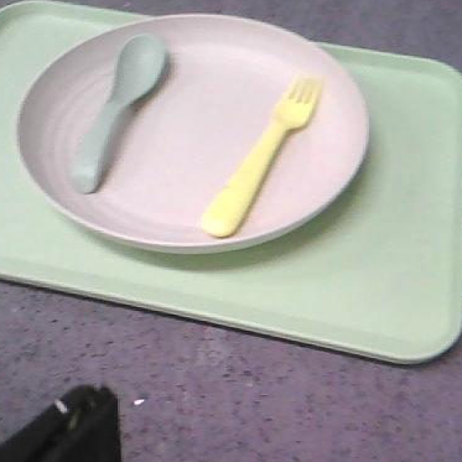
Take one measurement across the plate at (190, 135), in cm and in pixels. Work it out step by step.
Real size ≈ 22.0 cm
Edge pixels: (17, 133), (368, 133)
Size in pixels = 368 − 17 = 351 px
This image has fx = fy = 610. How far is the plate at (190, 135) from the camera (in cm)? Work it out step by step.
Distance = focal length × real size ÷ size in pixels = 610 × 22.0 ÷ 351 = 38.2 cm
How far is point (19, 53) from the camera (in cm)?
47.3
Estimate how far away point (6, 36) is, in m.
0.48
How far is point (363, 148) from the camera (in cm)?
38.3
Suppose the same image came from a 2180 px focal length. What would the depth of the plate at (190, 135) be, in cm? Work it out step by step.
Distance = focal length × real size ÷ size in pixels = 2180 × 22.0 ÷ 351 = 136.6 cm
